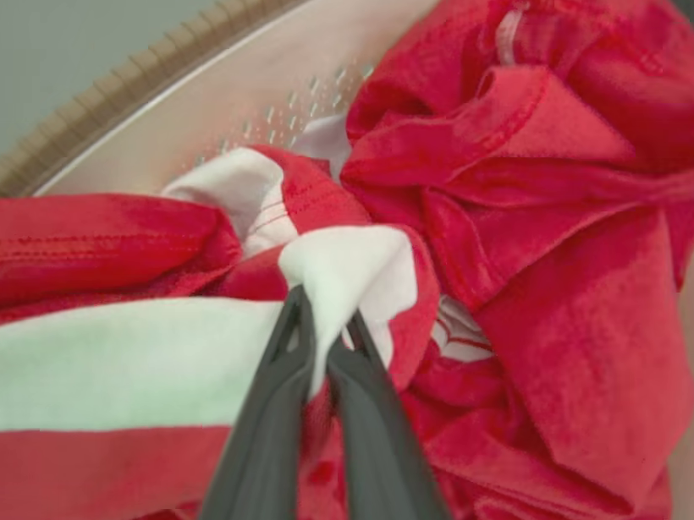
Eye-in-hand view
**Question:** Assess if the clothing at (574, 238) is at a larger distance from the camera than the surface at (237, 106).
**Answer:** nope

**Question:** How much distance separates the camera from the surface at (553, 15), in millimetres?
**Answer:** about 138 millimetres

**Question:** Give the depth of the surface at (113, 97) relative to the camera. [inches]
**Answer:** about 5.0 inches

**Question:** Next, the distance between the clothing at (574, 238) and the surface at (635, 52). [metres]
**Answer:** about 0.060 metres

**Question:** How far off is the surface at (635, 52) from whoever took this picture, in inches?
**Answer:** about 5.2 inches

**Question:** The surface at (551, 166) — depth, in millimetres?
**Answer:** about 140 millimetres

